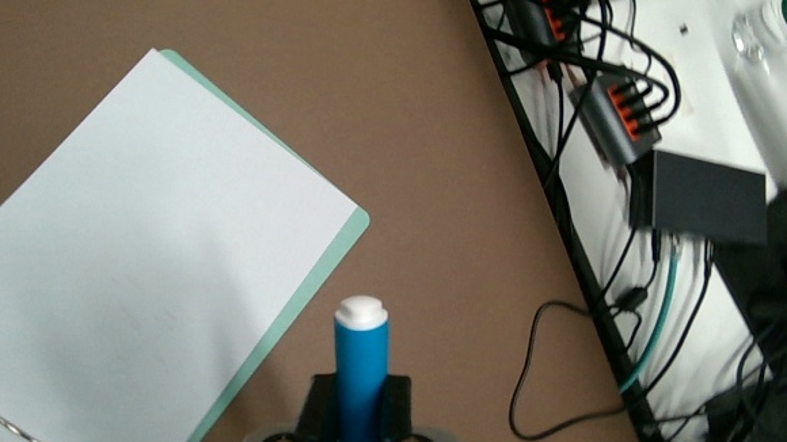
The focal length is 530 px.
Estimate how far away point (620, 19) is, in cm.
56.8
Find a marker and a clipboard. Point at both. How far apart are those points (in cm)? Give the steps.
Marker: pixel (361, 414), depth ≈ 15.0 cm
Clipboard: pixel (137, 298), depth ≈ 39.8 cm
Gap in the image plane ≈ 18.8 cm
Depth gap = 39.8 − 15.0 = 24.8 cm
Straight-line distance = √(gap in the image plane² + depth gap²) = √(18.8² + 24.8²) = 31.1 cm
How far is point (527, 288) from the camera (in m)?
0.501
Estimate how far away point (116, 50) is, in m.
0.412
